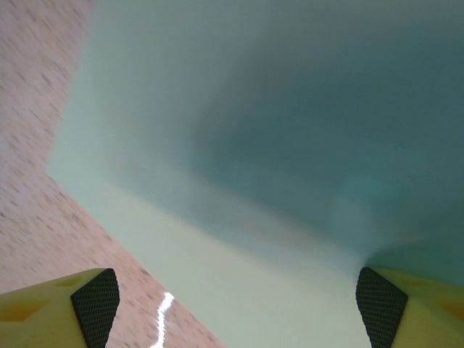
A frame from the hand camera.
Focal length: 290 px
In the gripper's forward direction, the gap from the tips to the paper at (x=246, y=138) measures 2.6 centimetres.
